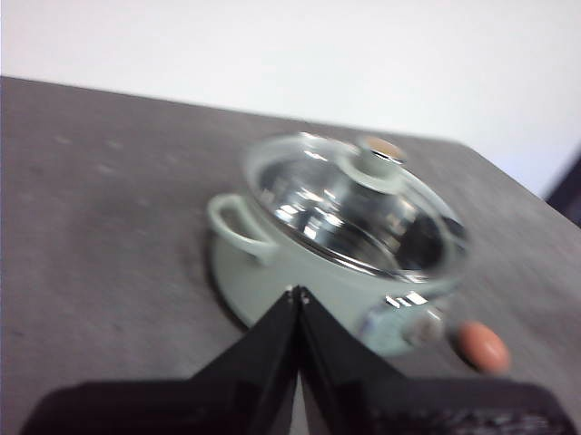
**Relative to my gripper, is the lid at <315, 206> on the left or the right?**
right

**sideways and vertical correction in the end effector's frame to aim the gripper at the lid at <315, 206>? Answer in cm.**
right by 2.3cm; down by 9.2cm

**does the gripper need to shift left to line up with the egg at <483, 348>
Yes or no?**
no

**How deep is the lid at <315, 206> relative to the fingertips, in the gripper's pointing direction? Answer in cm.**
roughly 36.4cm

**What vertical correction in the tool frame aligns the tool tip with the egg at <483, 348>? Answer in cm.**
down by 22.4cm

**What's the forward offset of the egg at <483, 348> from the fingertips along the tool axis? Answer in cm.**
roughly 26.4cm

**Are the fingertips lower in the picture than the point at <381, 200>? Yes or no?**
yes

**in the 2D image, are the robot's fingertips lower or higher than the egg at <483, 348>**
higher

